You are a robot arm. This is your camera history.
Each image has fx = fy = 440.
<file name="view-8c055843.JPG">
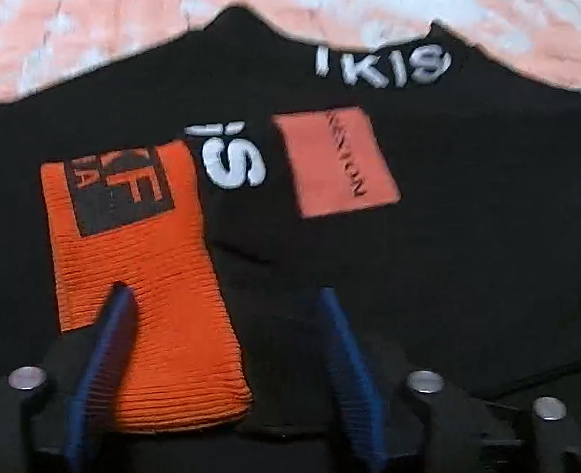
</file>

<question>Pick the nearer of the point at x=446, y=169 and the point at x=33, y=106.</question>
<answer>the point at x=33, y=106</answer>
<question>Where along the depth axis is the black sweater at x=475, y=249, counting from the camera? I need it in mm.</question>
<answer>approx. 156 millimetres</answer>
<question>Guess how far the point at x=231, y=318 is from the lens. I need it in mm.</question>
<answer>approx. 117 millimetres</answer>
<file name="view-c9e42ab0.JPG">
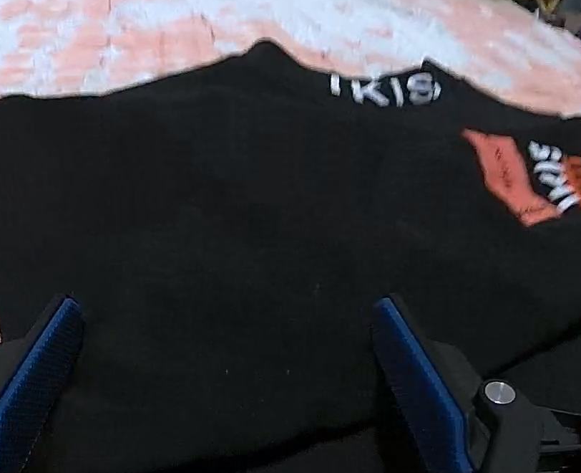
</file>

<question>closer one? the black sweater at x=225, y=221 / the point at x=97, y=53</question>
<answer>the black sweater at x=225, y=221</answer>
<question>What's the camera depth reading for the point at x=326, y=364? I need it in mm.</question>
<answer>approx. 117 millimetres</answer>
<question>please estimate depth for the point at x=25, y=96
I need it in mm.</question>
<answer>approx. 150 millimetres</answer>
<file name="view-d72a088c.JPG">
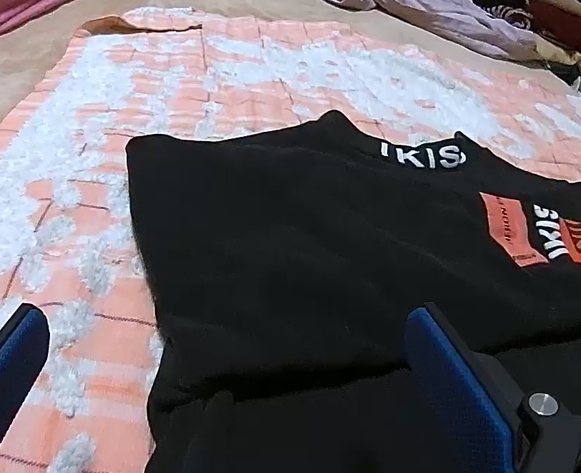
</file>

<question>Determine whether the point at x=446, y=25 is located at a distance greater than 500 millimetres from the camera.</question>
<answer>yes</answer>
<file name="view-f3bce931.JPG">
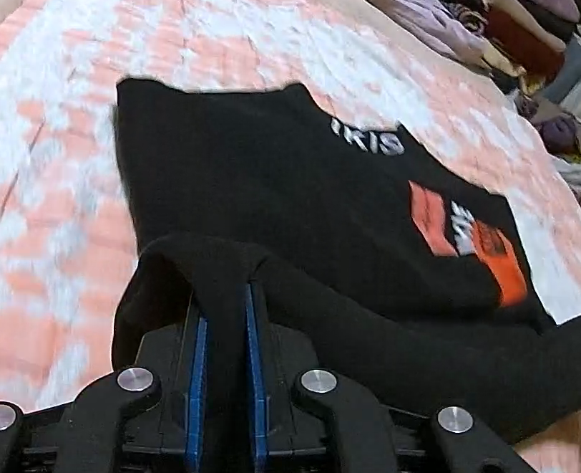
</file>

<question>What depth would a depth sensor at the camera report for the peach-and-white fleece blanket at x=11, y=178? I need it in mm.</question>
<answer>approx. 200 millimetres</answer>
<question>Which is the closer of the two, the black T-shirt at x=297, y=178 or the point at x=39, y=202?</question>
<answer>the point at x=39, y=202</answer>
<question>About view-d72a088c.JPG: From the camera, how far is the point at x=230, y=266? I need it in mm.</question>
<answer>approx. 200 millimetres</answer>
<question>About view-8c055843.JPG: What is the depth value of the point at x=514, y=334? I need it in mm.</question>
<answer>approx. 140 millimetres</answer>
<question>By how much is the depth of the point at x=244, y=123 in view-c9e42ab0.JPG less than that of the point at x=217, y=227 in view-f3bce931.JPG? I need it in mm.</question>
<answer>61 millimetres</answer>
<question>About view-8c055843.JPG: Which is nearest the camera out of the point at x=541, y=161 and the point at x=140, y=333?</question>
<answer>the point at x=140, y=333</answer>
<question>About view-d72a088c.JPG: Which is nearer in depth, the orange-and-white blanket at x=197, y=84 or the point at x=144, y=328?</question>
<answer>the point at x=144, y=328</answer>
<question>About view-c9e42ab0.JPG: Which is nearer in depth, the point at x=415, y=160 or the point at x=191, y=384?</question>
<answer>the point at x=191, y=384</answer>
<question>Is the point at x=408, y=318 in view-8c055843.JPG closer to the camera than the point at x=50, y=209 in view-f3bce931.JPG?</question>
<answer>yes</answer>
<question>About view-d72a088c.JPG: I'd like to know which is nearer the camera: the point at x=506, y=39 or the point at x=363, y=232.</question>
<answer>the point at x=363, y=232</answer>
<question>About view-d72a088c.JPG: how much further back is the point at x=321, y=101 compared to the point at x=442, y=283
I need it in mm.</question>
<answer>approx. 183 millimetres</answer>
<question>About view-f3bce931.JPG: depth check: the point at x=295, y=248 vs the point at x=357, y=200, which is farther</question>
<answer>the point at x=357, y=200</answer>
